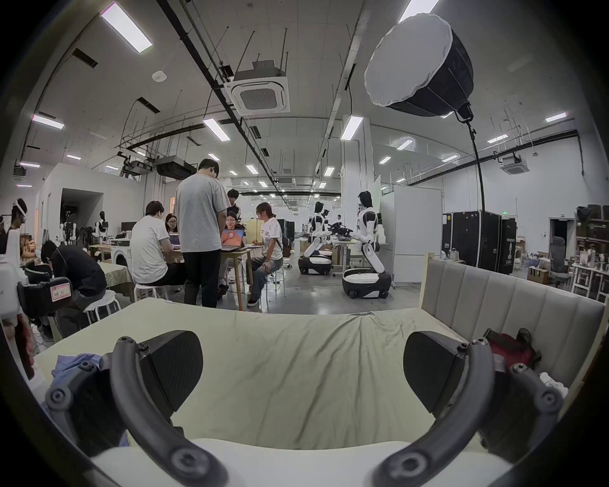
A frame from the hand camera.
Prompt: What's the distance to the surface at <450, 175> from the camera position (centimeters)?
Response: ~540.4 cm.

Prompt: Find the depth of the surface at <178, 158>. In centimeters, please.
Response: ~493.3 cm.

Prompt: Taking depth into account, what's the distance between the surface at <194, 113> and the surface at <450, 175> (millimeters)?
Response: ~9272 mm.

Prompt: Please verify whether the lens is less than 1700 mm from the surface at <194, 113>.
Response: No.

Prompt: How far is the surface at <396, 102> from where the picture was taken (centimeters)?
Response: ~71.2 cm.

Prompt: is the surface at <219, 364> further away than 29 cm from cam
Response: Yes.

